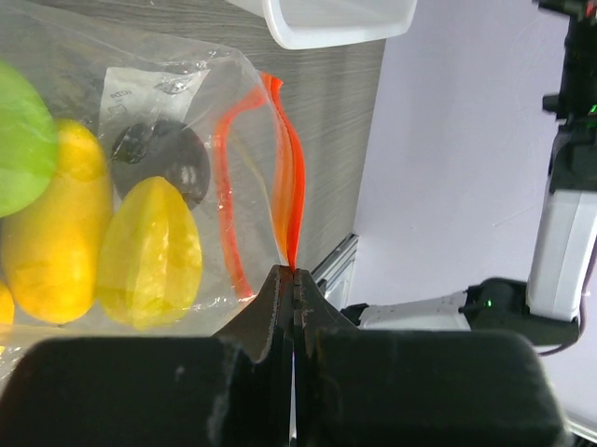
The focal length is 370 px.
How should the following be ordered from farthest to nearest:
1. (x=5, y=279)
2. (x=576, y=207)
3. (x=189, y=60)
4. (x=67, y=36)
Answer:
(x=576, y=207)
(x=189, y=60)
(x=67, y=36)
(x=5, y=279)

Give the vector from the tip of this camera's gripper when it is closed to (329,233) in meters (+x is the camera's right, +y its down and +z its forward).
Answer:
(0.068, -0.002, 0.628)

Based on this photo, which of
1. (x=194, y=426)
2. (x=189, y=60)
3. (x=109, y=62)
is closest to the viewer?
(x=194, y=426)

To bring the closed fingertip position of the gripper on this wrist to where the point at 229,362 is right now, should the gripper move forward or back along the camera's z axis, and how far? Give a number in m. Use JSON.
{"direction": "back", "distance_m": 0.115}

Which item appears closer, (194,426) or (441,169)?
(194,426)

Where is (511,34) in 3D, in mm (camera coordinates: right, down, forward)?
(384, -346, 655)

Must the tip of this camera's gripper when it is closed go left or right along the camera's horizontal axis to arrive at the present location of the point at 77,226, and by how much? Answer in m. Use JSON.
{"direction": "left", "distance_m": 0.119}

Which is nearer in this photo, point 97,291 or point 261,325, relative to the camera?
point 261,325

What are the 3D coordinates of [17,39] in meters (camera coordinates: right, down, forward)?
(-0.157, -0.104, 0.202)

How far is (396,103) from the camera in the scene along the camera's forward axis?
2.593 ft

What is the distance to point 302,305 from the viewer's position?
0.098 metres

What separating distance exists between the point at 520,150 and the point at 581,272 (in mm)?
374

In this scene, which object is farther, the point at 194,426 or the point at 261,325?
the point at 261,325

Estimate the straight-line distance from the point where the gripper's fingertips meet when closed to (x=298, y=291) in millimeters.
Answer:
38

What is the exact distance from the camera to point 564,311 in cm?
44.6

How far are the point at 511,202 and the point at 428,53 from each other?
351mm

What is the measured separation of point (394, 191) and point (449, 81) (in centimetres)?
26.4

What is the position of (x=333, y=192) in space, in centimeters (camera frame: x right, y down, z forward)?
(6.7, -6.5, 71.9)

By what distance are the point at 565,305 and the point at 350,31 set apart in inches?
16.07

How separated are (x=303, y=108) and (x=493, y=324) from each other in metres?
0.390

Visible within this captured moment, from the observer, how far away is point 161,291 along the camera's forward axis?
227 millimetres

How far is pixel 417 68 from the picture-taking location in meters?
0.746

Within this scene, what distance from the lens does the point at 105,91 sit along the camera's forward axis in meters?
0.249

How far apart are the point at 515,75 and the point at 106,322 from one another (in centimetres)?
76.8

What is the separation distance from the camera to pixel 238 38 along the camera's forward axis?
357mm

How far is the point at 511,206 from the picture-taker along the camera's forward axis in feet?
2.495

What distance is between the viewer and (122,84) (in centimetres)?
25.7
